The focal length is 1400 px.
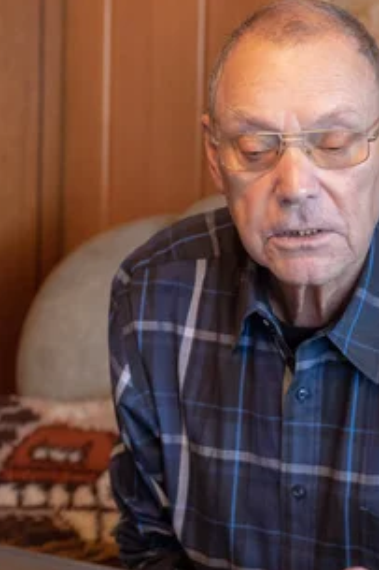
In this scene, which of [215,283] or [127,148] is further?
[127,148]

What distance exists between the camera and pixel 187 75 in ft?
10.2

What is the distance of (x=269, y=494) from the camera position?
146 centimetres

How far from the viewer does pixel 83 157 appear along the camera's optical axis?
3.29 meters

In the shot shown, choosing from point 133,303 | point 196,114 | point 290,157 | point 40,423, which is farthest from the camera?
point 196,114

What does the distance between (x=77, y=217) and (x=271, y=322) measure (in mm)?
1868

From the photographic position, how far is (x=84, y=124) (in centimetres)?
328

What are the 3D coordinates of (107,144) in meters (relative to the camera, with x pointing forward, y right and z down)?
(3.27, -0.19, -0.33)

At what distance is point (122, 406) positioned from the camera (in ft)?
5.03

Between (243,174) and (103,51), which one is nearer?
(243,174)

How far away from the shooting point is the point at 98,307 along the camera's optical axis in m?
2.55

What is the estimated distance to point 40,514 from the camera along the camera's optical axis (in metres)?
2.33

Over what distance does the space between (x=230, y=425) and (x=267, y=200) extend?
26 cm

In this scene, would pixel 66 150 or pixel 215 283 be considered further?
pixel 66 150

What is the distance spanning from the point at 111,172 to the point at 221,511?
1.87 m

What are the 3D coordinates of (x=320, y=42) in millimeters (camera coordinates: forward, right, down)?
(1327, 124, -231)

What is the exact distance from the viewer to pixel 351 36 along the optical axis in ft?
4.42

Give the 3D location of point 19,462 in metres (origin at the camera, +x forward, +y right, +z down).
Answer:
(2.40, -0.29, 0.30)

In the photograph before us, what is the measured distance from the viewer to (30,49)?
3.16 m

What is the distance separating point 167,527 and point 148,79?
181 cm

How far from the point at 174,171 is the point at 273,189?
6.00 feet

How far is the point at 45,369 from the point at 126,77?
91 centimetres

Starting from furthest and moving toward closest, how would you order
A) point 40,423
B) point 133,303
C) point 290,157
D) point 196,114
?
point 196,114
point 40,423
point 133,303
point 290,157
